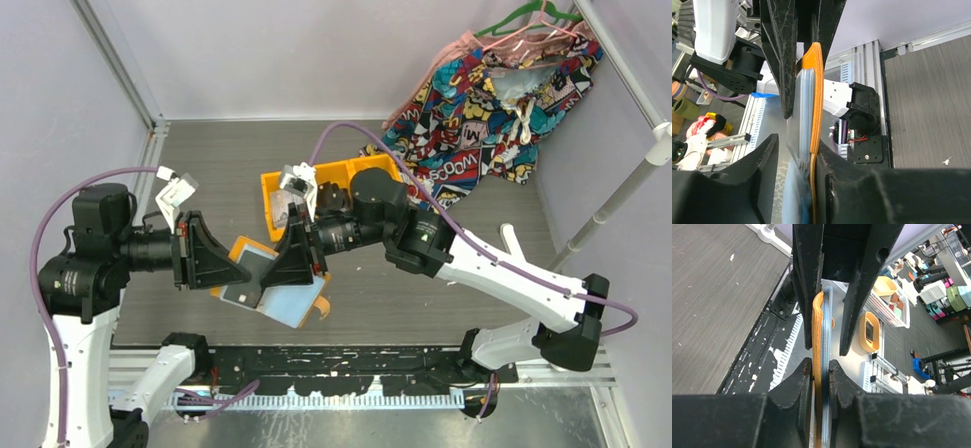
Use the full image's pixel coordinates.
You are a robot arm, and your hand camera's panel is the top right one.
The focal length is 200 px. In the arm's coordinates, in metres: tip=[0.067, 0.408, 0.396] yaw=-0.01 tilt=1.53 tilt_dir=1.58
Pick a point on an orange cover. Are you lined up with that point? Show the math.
Orange cover: pixel (817, 94)
Spot straight below the gripper: (895, 218)
Offset right in the image ≈ 0.039 m, after correcting for the viewing angle (in raw pixels, the point is left of the landing spot)
Offset up in the image ≈ -0.005 m, after correcting for the viewing angle (in raw pixels, the point is above the landing spot)
Image right, in the arm's axes = (cos(yaw), sin(yaw)) = (cos(-0.01), sin(-0.01)) = (1.000, -0.010)
Image up, in the arm's axes = (-sin(yaw), cos(yaw)) = (0.010, 1.000)
Move = offset right × image right + offset up × image up = 0.039 × (1.000, -0.010) + (-0.005) × (0.010, 1.000) = (0.039, -0.005) m
New position = tip + move = (0.067, 0.408) + (0.039, -0.005) = (0.106, 0.403) m
Length of the move = √(0.039² + (-0.005)²) = 0.039 m
Lined up (within 0.02 m)? 0.039 ≥ 0.02, so no
